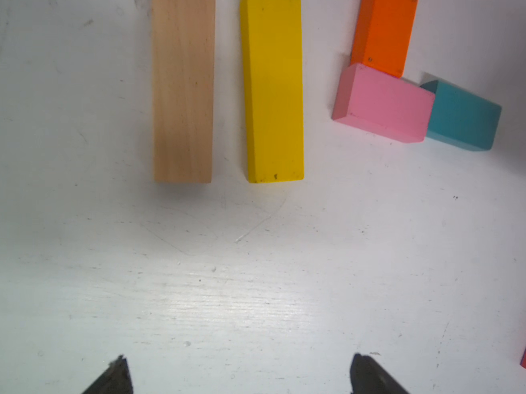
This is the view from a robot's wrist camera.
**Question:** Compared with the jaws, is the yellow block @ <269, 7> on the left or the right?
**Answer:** right

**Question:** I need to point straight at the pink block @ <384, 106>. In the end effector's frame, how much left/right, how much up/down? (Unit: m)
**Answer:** right: 0.078 m, then up: 0.073 m

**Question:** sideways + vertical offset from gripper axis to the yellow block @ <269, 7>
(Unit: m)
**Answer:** right: 0.011 m, then up: 0.116 m

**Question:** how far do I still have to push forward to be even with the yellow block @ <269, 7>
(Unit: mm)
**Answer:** 102 mm

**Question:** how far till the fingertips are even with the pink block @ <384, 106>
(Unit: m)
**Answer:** 0.101 m

